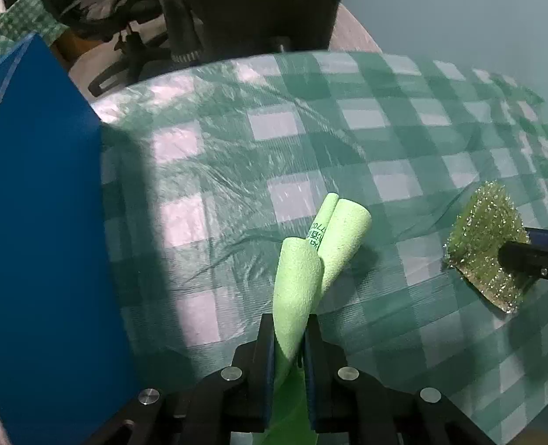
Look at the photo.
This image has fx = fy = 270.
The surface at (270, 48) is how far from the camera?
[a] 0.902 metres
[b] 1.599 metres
[a]
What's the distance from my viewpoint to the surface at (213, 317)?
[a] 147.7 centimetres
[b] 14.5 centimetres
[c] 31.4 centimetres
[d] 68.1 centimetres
[b]
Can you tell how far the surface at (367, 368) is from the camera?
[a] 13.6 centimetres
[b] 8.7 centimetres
[a]
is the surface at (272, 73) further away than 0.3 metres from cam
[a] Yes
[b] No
[b]
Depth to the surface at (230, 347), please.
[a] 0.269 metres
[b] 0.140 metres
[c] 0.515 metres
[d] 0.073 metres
[b]
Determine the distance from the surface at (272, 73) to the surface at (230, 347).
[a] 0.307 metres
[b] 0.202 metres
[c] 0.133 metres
[b]
